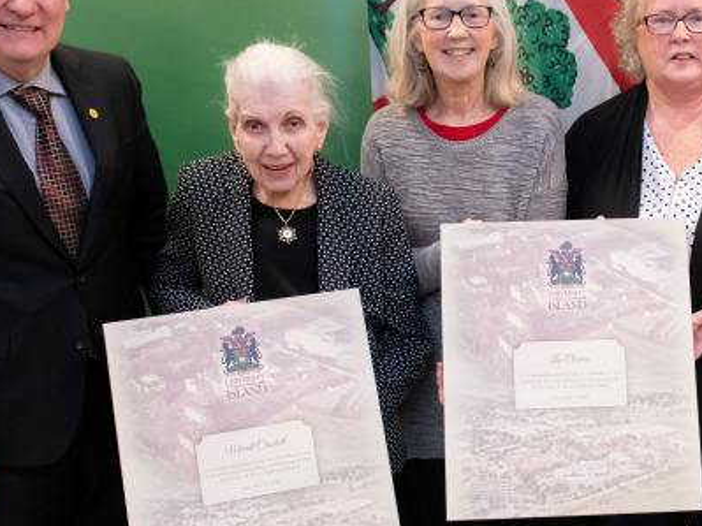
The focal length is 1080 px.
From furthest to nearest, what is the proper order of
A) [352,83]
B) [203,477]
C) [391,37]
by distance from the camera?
1. [352,83]
2. [391,37]
3. [203,477]

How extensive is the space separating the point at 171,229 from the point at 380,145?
466 mm

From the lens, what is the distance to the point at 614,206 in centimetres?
222

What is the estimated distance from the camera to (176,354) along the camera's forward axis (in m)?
1.96

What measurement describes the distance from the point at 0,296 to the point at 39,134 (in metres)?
0.32

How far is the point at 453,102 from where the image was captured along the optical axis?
228cm

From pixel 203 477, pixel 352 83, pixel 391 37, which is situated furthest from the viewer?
pixel 352 83

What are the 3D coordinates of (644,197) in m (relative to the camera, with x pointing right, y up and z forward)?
(0.61, 0.14, 2.22)

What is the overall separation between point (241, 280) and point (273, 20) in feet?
3.19

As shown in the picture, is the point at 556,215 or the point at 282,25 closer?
the point at 556,215

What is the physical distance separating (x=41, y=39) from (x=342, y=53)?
2.79ft

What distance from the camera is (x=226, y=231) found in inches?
83.2

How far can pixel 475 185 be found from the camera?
2230 mm

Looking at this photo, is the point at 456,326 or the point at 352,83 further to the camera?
the point at 352,83

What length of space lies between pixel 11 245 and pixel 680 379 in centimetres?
129

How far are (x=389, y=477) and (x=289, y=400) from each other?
24cm

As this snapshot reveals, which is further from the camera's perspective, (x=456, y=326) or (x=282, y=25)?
(x=282, y=25)

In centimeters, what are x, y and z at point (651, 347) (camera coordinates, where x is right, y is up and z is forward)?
(58, -16, 201)

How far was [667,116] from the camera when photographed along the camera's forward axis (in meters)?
2.26

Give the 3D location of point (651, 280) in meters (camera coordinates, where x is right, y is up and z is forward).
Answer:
(0.57, -0.03, 2.01)

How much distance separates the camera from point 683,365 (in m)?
2.01

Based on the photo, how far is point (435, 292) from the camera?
2.27 meters

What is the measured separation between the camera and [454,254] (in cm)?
203
